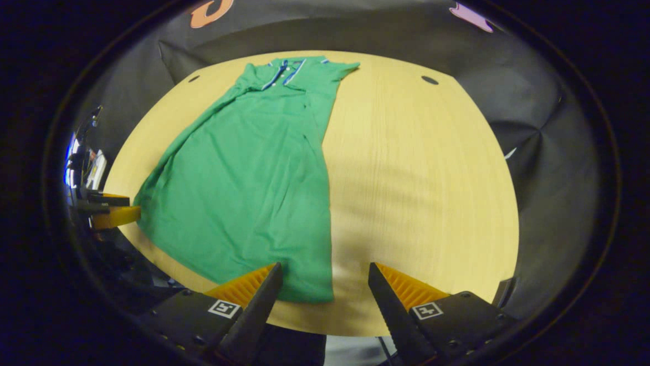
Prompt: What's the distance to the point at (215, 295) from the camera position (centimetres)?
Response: The depth is 7.4 cm.

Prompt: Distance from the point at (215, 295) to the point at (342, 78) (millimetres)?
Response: Somewhere around 456 mm.

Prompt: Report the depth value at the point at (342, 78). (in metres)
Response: The camera is 0.351 m from the point at (342, 78).

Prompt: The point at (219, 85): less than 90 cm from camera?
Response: Yes.

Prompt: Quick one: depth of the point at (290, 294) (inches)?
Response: I'd estimate 5.3 in.

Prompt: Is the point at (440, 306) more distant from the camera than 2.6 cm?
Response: Yes.

